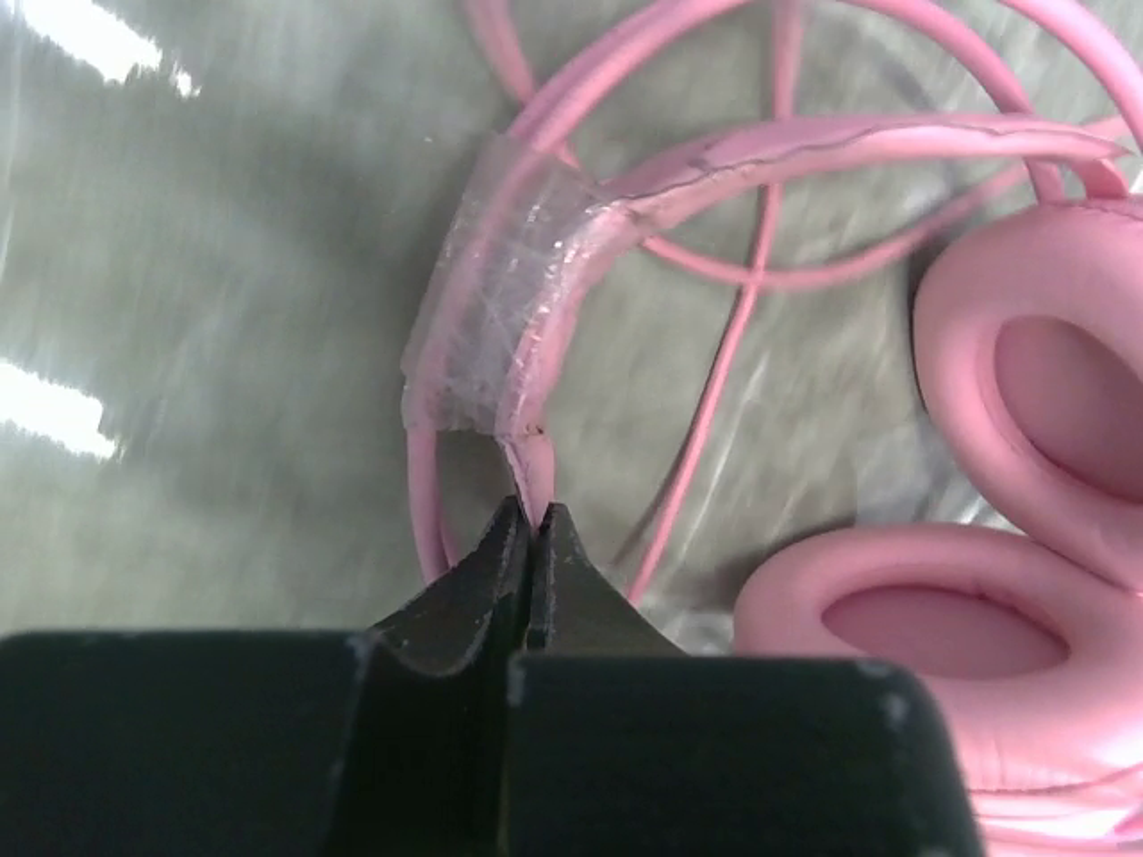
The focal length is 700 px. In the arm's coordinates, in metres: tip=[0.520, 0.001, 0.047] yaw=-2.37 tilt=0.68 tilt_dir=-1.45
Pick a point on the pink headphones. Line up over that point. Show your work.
Pink headphones: at (1029, 307)
Where the gripper would land: (493, 465)
Gap right in the image ≈ 0.128 m
Gap up in the image ≈ 0.039 m
Image right, in the arm's axes = (cos(yaw), sin(yaw)) = (cos(-2.37), sin(-2.37)) = (-0.717, -0.697)
Image up, in the arm's axes = (-sin(yaw), cos(yaw)) = (0.697, -0.717)
Move = gap right · image right + gap up · image up = 0.128 · (-0.717, -0.697) + 0.039 · (0.697, -0.717) = (-0.065, -0.117) m
New position = tip + move = (0.520, 0.001) + (-0.065, -0.117) = (0.455, -0.116) m
Length of the move = √((-0.065)² + (-0.117)²) = 0.134 m
Lined up before moving (within 0.02 m)? 0.134 ≥ 0.02, so no
